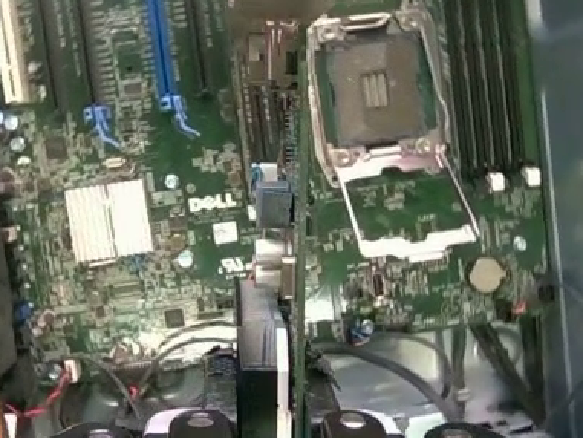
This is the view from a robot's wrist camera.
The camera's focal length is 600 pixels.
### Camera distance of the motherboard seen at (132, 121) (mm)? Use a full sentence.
The z-distance from the camera to the motherboard seen at (132, 121) is 328 mm.

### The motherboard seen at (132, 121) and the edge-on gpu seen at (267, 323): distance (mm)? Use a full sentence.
The direct distance between the motherboard seen at (132, 121) and the edge-on gpu seen at (267, 323) works out to 215 mm.

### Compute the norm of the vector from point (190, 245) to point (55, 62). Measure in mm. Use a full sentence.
The distance from point (190, 245) to point (55, 62) is 127 mm.

